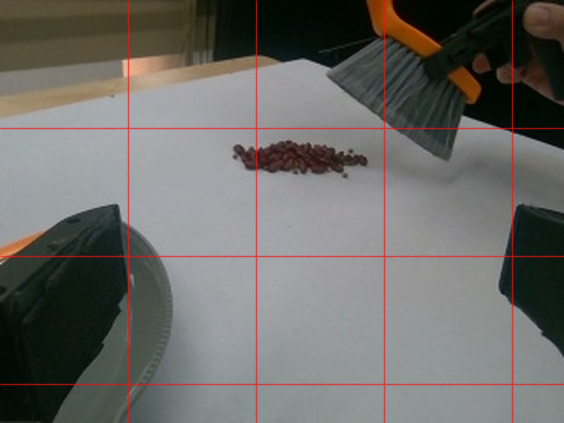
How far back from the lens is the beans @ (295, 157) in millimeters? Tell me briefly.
381 millimetres, roughly.
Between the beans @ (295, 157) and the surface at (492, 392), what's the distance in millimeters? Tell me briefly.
252 millimetres or so.
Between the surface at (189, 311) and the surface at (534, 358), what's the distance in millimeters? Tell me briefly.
approx 203 millimetres
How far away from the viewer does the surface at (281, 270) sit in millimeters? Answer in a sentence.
The depth is 252 millimetres.
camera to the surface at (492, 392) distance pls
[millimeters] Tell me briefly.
204 millimetres.
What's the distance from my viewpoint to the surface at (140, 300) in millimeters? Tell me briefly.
Somewhere near 197 millimetres.
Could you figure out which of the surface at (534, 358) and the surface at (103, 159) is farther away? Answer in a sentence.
The surface at (103, 159) lies farther out.
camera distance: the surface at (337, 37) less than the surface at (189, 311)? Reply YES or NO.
NO
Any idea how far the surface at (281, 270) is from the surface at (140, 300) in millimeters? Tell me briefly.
92 millimetres
